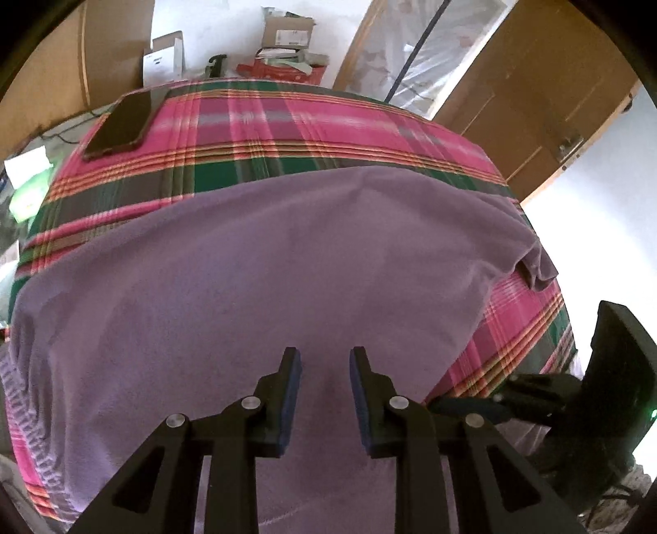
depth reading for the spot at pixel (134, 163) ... 163 millimeters
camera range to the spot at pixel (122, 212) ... 144 millimeters
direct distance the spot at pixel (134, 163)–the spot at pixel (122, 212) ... 63 millimeters
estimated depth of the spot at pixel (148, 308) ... 127 millimeters
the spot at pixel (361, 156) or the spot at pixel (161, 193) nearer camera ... the spot at pixel (161, 193)
